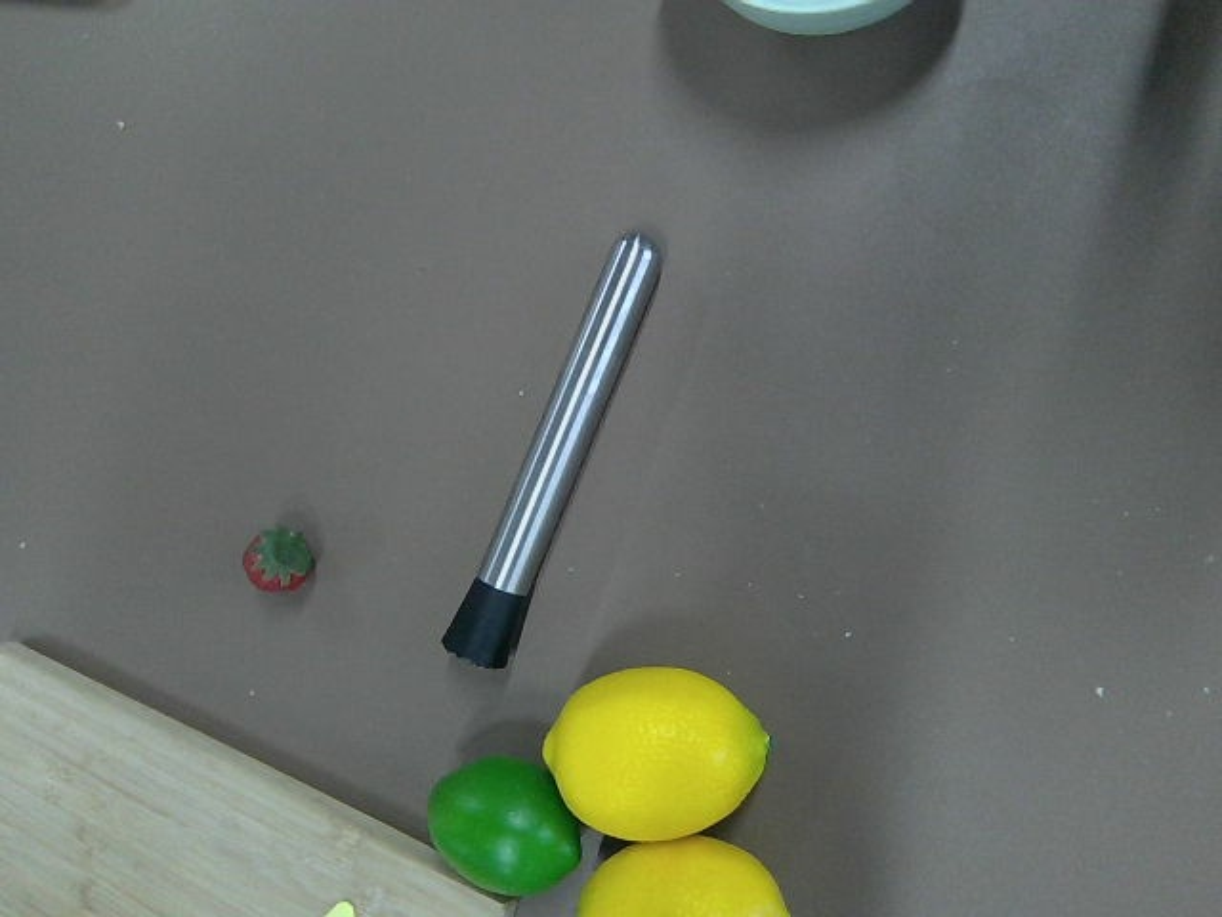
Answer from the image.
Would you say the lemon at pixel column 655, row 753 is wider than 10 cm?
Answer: nope
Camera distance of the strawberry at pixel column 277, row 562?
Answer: Its depth is about 42.8 cm.
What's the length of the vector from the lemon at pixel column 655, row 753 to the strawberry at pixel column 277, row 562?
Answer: They're about 21.0 cm apart.
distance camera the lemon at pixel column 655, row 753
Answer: I'd estimate 33.7 cm.
